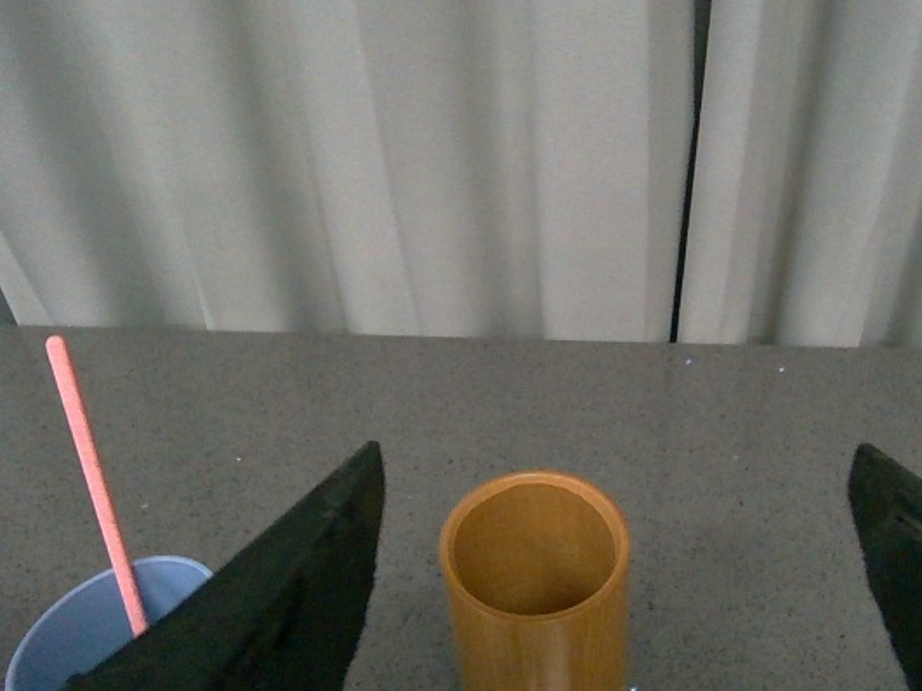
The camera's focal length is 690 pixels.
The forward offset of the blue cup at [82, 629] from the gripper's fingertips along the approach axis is 10.7 cm.
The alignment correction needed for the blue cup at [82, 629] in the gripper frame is 20.6 cm to the left and 19.4 cm down.
